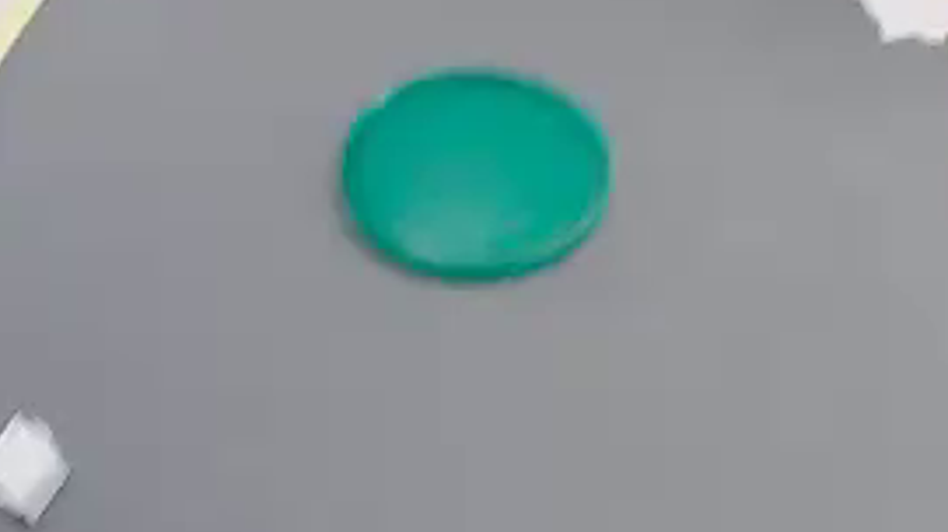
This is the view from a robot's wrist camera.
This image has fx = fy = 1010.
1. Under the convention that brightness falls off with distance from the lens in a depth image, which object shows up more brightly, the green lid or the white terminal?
the white terminal
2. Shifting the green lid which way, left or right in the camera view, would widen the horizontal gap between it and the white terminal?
right
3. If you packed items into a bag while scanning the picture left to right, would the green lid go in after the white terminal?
yes
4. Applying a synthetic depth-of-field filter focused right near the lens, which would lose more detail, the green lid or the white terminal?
the green lid
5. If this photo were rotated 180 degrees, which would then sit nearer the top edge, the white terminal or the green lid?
the white terminal
